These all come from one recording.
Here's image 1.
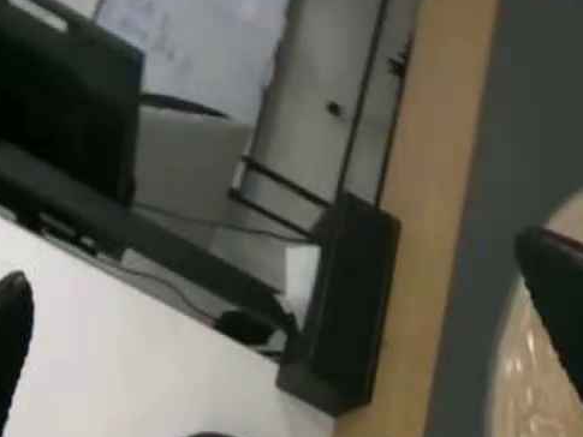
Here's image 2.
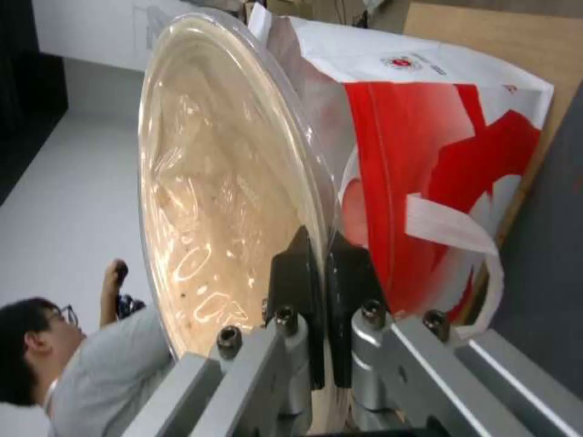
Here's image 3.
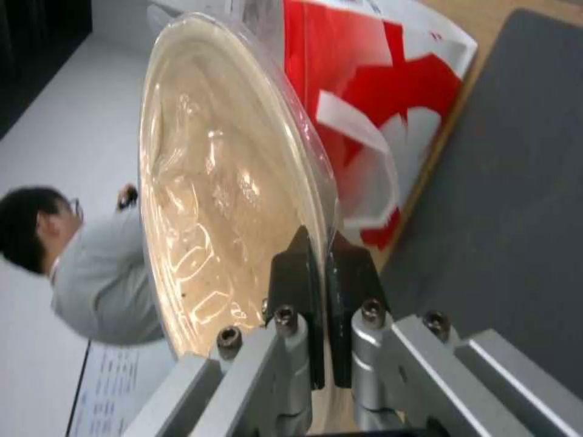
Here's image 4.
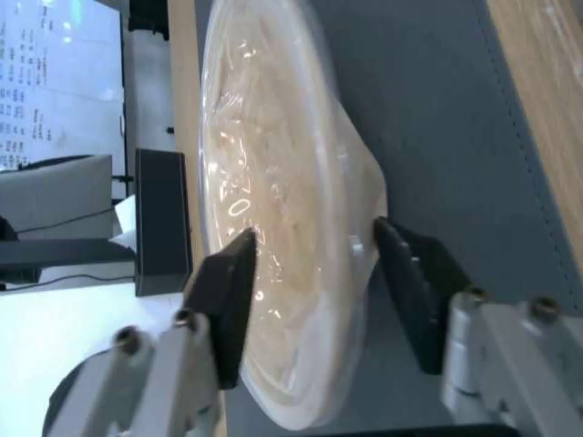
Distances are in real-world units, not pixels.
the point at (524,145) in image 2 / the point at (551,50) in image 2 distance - 0.1 meters.
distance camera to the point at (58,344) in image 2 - 0.8 meters.
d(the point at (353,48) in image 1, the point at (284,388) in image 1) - 3.2 meters.
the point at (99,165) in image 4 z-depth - 1.6 meters.
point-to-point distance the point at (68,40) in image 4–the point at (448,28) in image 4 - 3.4 meters.
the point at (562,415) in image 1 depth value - 0.4 meters.
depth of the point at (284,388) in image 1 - 0.8 meters.
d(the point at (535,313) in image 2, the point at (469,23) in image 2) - 0.3 meters.
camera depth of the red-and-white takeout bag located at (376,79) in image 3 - 0.3 meters.
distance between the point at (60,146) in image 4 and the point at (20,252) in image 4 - 2.3 meters.
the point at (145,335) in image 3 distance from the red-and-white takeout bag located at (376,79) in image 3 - 1.0 meters.
